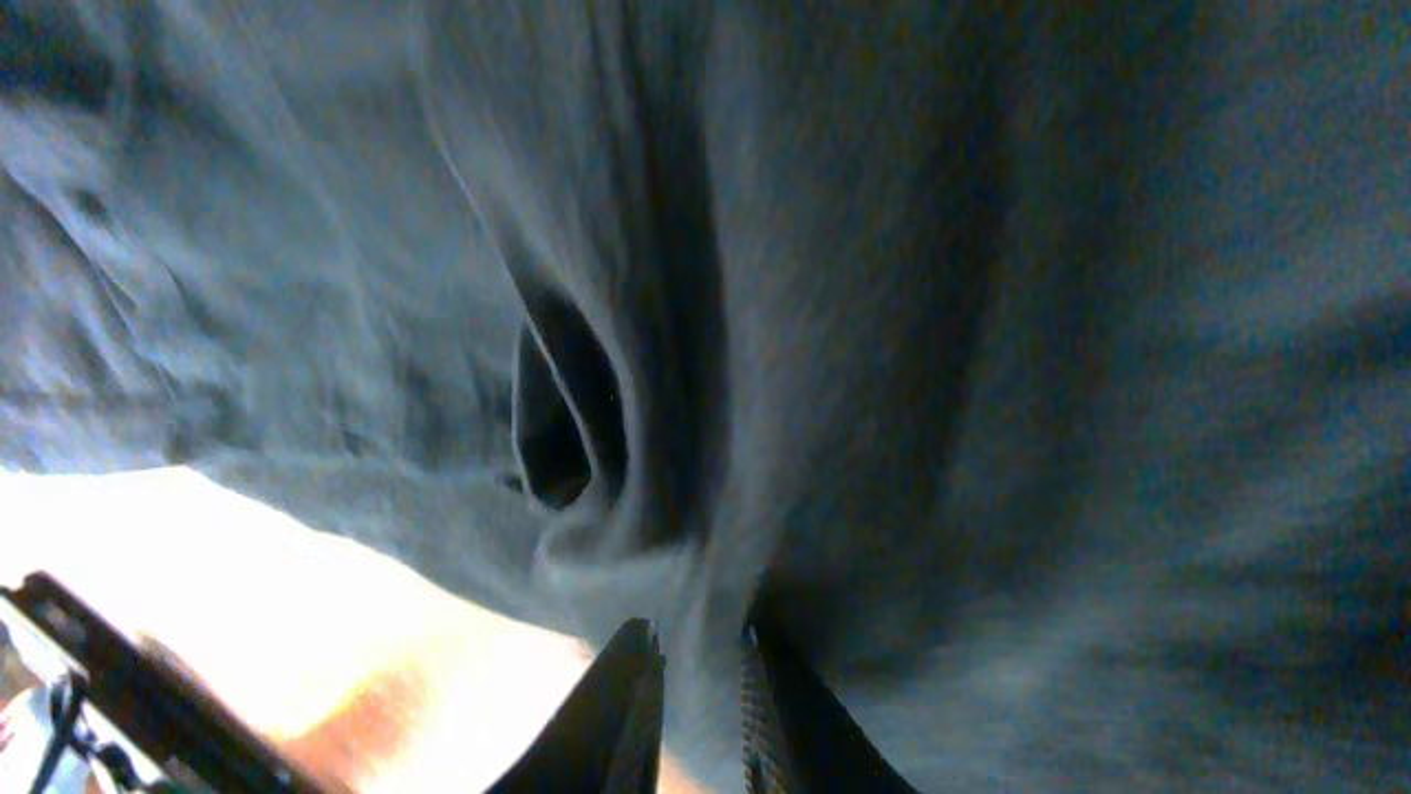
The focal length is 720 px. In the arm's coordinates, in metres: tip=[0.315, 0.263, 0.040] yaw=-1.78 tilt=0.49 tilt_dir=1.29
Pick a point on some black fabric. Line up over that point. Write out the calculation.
Black fabric: pixel (1054, 367)
Spot straight below the gripper: (819, 498)
Gap right in the image: about 0.034 m
Gap up in the image: about 0.032 m
Image right, in the arm's axes = (cos(yaw), sin(yaw)) = (cos(-1.78), sin(-1.78)) = (-0.208, -0.978)
Image up, in the arm's axes = (-sin(yaw), cos(yaw)) = (0.978, -0.208)
Move = gap right * image right + gap up * image up = 0.034 * (-0.208, -0.978) + 0.032 * (0.978, -0.208) = (0.024, -0.040) m
New position = tip + move = (0.315, 0.263) + (0.024, -0.040) = (0.339, 0.223) m
Distance to move = sqrt(0.024^2 + (-0.040)^2) = 0.047 m
Already lined up (within 0.02 m)? 0.047 >= 0.02, so no
